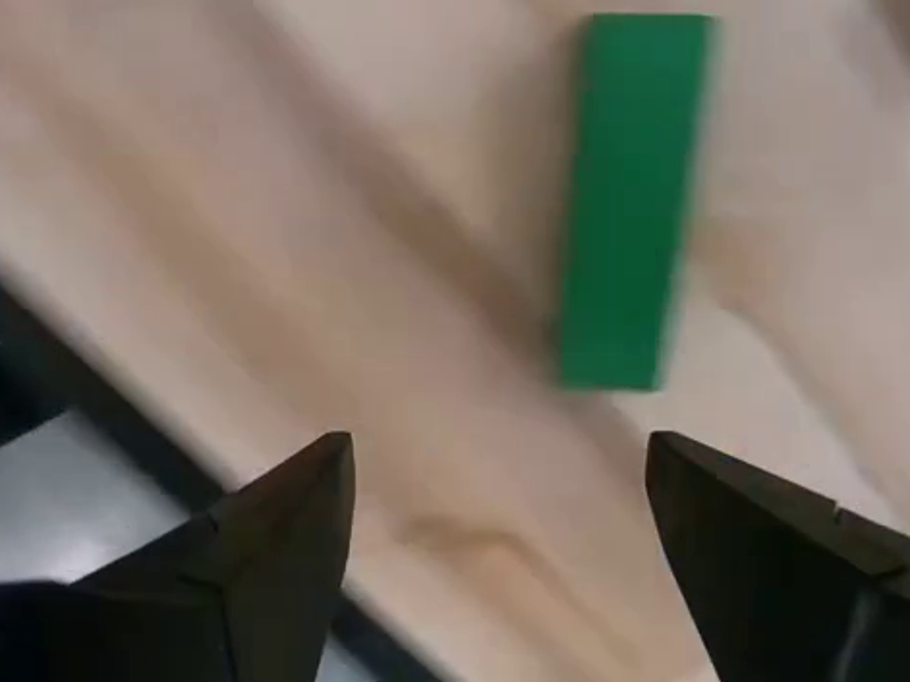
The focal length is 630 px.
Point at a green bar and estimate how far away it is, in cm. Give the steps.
Position in the image: (632, 194)
Opposite edges: (566, 194), (689, 207)
Size in the image = sqrt((689 - 566)^2 + (207 - 194)^2) = 124 px
Real size ≈ 2.6 cm
Distance = focal length * real size / size in the image = 630 * 2.6 / 124 = 13.2 cm
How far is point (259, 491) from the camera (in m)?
0.08
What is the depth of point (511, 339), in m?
0.15
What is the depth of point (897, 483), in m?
0.16
